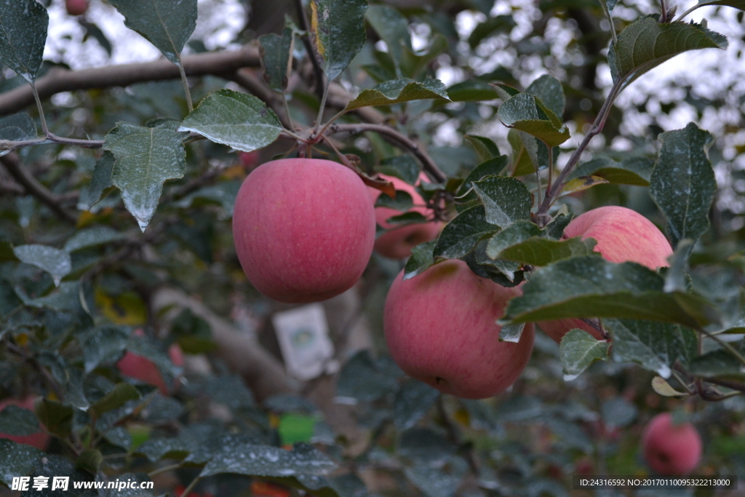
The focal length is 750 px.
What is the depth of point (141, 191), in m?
0.35
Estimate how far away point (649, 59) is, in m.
0.37
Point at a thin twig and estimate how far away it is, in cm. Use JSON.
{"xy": [580, 151], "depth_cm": 39.3}
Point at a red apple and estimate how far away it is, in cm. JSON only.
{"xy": [454, 332], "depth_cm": 41.9}
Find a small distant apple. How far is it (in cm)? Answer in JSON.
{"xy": [403, 233], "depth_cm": 58.1}
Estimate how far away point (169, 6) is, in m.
0.42
